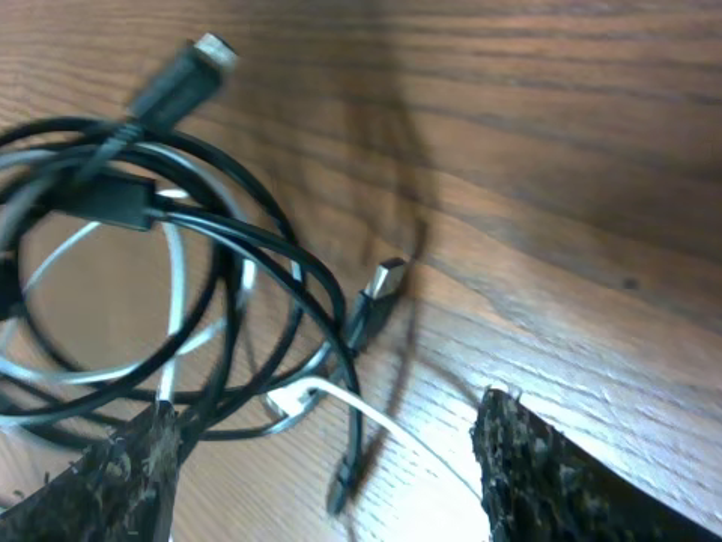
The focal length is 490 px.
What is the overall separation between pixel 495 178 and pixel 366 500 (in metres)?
0.122

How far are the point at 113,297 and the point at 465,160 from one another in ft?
0.773

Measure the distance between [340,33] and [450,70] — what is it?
0.053 meters

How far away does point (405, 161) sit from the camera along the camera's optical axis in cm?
17.2

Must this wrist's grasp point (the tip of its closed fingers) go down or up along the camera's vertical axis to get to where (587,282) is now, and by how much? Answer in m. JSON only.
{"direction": "up", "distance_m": 0.031}

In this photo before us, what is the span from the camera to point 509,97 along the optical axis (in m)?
0.152

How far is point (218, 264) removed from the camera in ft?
0.497

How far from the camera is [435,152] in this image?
16.6 cm

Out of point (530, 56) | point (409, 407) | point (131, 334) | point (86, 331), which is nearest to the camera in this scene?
point (530, 56)

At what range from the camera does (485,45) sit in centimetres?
15.6

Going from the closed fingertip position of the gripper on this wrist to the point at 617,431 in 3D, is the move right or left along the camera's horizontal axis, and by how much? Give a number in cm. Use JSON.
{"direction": "right", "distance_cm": 7.6}

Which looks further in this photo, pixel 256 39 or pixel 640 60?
pixel 256 39

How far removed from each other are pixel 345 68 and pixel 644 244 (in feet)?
0.395

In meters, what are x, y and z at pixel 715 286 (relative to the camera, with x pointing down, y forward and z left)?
(0.004, 0.123, -0.083)

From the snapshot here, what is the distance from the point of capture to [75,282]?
0.324 meters

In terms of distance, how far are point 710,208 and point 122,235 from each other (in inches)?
11.07

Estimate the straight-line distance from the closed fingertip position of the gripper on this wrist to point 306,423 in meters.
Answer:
0.107

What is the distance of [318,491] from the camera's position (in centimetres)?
19.3

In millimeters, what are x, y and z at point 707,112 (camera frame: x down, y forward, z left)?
(-38, 124, -83)

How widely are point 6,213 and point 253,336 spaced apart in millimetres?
113

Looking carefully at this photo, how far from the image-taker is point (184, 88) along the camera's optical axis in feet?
0.357

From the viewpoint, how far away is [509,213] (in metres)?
0.151

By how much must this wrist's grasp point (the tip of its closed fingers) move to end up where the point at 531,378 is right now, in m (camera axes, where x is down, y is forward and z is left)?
(-0.003, 0.052, -0.059)

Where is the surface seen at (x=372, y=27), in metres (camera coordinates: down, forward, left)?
(-0.090, 0.181, -0.004)

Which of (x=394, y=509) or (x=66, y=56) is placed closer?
(x=394, y=509)

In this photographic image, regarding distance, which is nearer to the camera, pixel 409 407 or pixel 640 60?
pixel 640 60

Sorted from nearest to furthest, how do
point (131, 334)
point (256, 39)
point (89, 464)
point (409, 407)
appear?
point (89, 464) < point (409, 407) < point (256, 39) < point (131, 334)
